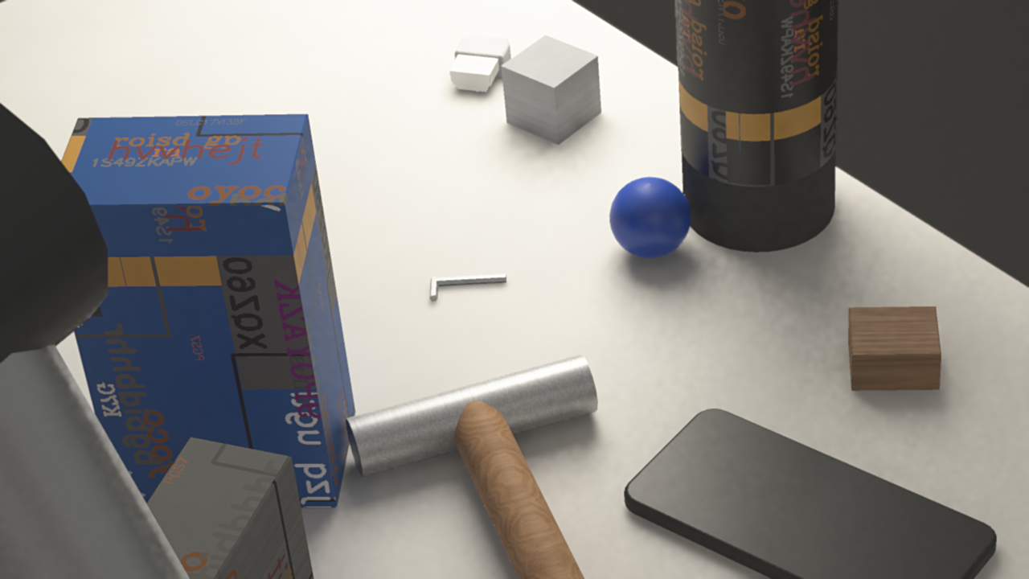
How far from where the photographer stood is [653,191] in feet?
3.66

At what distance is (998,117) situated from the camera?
7.673 ft

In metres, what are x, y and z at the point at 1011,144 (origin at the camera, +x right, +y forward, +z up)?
(0.493, 2.302, 0.144)

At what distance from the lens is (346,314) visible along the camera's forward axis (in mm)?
1122

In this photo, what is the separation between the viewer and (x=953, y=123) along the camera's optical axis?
7.667 ft

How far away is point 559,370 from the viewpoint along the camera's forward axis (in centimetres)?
103.7

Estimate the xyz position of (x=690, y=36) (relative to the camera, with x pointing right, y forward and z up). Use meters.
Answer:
(0.082, 1.078, 0.118)

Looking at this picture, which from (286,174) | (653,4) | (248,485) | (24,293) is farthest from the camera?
(653,4)

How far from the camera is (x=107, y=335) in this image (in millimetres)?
963

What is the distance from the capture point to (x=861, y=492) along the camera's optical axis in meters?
0.99

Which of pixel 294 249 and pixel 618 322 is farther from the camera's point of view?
pixel 618 322

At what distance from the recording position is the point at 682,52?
1092mm

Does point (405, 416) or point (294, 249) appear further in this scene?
point (405, 416)

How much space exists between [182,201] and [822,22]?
324 millimetres

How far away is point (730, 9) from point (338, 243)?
242 mm

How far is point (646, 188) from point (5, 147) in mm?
619

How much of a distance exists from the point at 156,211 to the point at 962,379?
37.6 cm
